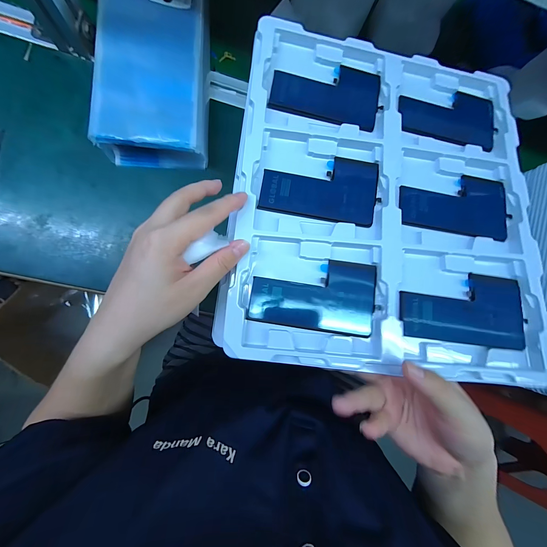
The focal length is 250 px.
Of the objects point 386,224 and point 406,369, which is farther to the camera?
point 386,224

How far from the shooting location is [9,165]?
309 millimetres

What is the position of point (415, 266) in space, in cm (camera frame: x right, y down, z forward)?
(13.1, -0.6, 22.8)

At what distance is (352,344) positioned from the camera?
0.212 meters

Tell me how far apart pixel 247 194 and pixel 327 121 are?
0.114 meters

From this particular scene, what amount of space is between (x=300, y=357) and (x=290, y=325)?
28 millimetres

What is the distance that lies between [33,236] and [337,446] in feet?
1.405

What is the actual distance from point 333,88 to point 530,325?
28.9 cm

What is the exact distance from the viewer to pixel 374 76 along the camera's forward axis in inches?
10.33

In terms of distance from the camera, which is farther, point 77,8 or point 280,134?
point 77,8

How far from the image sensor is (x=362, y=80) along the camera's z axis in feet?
0.852

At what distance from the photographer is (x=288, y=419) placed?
0.805ft

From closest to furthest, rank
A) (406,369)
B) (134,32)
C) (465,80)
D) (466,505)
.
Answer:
(406,369) → (466,505) → (465,80) → (134,32)

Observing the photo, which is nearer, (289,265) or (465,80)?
(289,265)

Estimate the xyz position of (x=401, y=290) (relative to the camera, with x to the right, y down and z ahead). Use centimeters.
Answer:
(11.6, 1.6, 22.3)

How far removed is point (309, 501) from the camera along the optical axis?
18.6 cm

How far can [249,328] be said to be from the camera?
8.66 inches

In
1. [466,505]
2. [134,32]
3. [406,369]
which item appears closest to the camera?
[406,369]

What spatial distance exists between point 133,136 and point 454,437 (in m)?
0.440

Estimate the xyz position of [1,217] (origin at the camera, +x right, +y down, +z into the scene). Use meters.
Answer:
(-0.336, -0.068, 0.303)

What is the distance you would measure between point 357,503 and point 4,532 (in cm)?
22.9

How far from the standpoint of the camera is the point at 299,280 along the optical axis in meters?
0.226

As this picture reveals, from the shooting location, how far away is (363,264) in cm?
23.0
